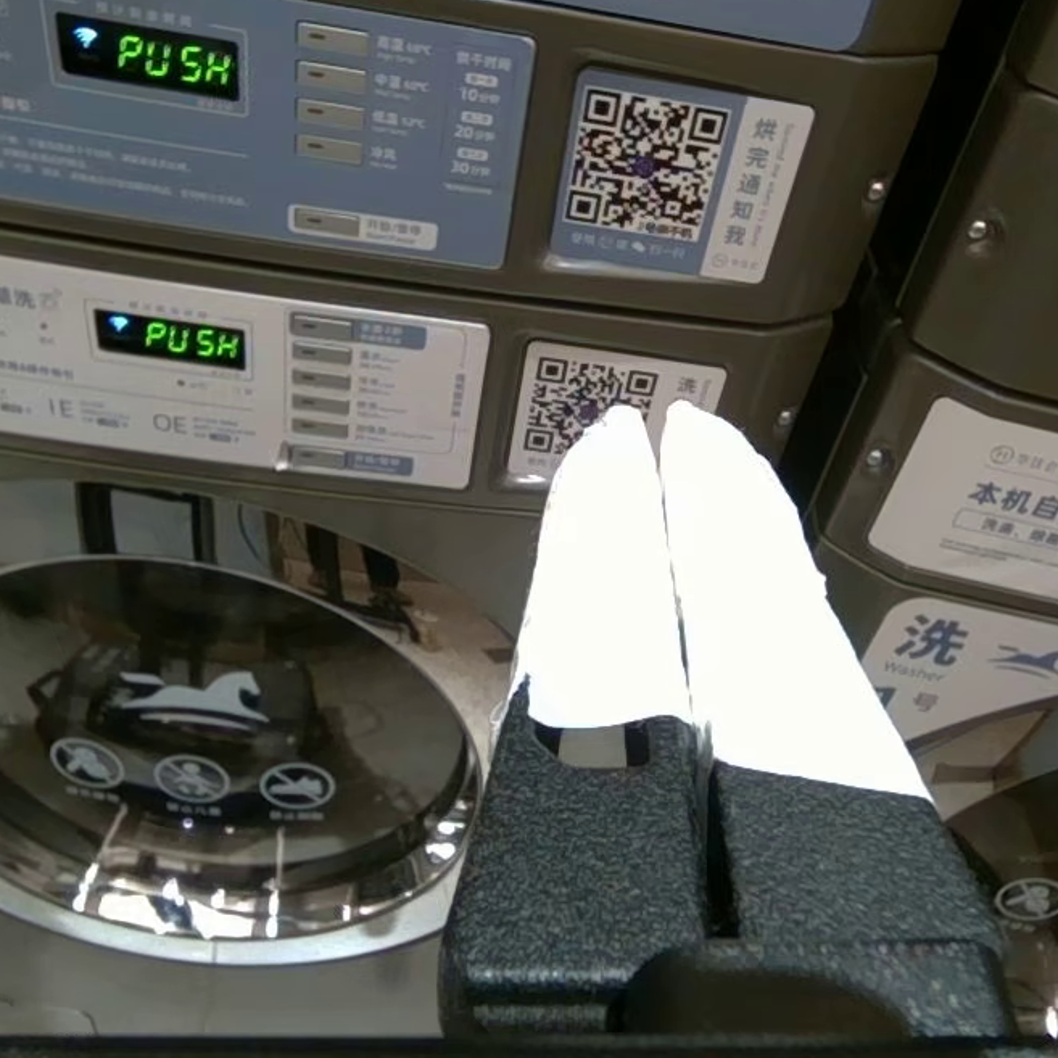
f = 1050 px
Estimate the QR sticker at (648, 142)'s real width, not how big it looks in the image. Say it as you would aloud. six centimetres
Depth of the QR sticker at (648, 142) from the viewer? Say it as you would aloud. forty-four centimetres
